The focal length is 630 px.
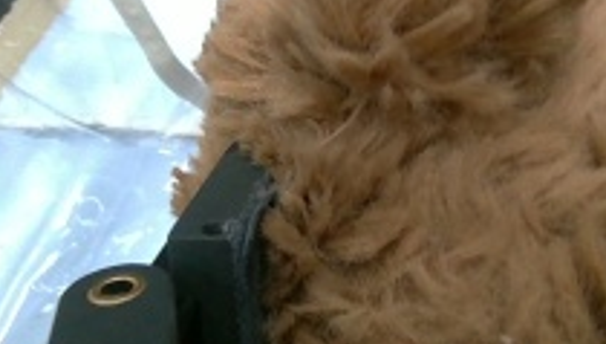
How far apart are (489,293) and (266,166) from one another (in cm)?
3.4

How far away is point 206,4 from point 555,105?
0.35 meters

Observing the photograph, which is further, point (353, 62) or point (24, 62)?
point (24, 62)

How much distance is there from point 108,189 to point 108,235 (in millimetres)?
29

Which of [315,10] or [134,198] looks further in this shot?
[134,198]

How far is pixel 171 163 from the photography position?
0.34 meters

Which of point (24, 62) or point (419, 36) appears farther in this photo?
point (24, 62)

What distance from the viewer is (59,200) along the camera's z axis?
14.05 inches

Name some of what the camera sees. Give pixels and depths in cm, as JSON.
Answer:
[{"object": "brown fur", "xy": [480, 143], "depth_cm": 7.7}]

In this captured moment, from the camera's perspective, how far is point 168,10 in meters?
0.41

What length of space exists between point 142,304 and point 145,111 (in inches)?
11.98

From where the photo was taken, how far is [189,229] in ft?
0.25

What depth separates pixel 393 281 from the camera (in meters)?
0.08

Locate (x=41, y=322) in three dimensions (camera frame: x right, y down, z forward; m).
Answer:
(-0.120, 0.069, 0.318)

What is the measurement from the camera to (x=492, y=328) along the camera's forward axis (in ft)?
0.24

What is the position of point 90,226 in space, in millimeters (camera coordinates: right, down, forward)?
(-105, 27, 338)

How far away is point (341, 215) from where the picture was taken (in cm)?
8.2

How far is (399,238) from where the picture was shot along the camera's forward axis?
0.08 metres
